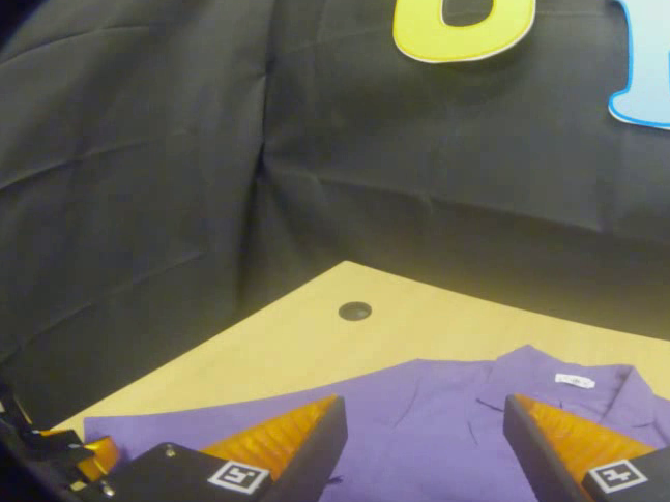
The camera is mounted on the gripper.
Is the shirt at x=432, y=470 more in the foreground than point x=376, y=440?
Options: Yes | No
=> Yes
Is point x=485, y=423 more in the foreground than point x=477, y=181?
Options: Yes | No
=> Yes
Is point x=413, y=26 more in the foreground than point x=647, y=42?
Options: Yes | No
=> No
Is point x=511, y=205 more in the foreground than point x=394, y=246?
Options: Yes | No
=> Yes
